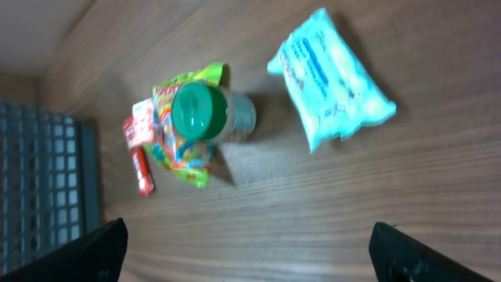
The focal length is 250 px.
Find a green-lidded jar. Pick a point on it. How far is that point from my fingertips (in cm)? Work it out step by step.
Where the fingertips would meet: at (247, 233), depth ≈ 9.5 cm
Green-lidded jar: at (213, 112), depth ≈ 25.7 cm
Ahead = object depth − fingertip depth = 25.7 − 9.5 = 16.2 cm
Right of the fingertips ≈ -3.5 cm
Down from the fingertips ≈ -6.3 cm
Total distance = √(ahead² + right² + down²) = √(16.2² + (-3.5)² + (-6.3)²) = 17.7 cm
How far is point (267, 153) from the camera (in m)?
0.312
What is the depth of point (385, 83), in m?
0.238
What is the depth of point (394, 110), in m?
0.221
